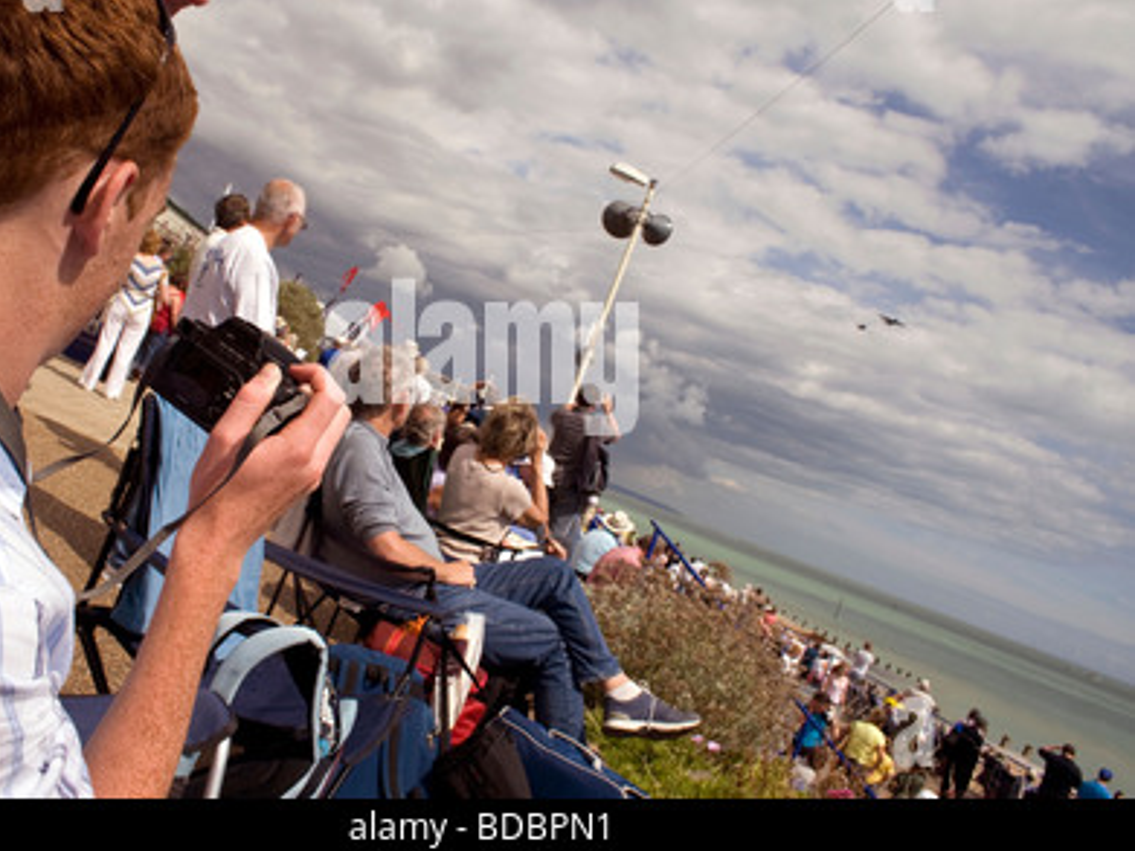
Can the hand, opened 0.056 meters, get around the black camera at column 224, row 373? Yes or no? No
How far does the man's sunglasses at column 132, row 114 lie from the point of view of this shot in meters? 0.585 meters
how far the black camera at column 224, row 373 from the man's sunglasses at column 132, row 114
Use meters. 0.270 meters
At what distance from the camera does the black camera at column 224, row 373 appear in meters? 0.814 meters
